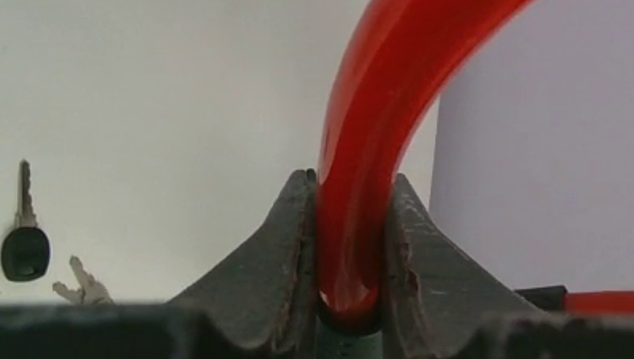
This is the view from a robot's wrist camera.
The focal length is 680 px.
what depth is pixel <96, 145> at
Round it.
0.42 metres
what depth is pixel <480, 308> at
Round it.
0.08 metres
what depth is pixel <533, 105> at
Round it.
0.89 metres
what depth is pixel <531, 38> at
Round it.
0.92 metres
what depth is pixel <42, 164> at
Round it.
0.39 metres
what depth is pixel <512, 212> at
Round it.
0.88 metres
